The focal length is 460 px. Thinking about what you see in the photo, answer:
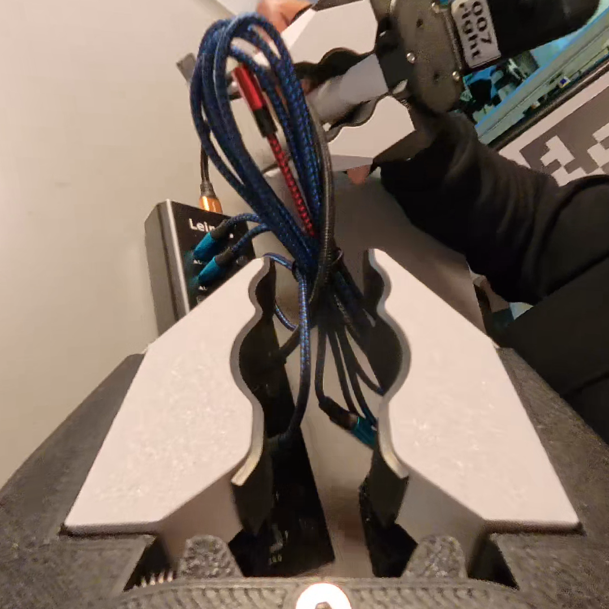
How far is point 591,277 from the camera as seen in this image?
0.391m

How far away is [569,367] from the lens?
0.357 m

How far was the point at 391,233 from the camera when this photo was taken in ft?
1.333

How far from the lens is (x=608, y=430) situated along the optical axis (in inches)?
12.23

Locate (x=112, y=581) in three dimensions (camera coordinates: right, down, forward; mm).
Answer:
(-24, 35, 58)

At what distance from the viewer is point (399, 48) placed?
0.841 ft

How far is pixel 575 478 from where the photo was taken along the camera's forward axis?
0.067m

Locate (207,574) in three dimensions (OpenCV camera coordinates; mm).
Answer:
(-12, 34, 57)

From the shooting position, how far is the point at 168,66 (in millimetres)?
318

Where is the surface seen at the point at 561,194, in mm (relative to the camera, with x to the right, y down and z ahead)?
(263, -113, 451)

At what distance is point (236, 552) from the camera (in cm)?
15.2

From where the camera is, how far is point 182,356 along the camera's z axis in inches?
3.73
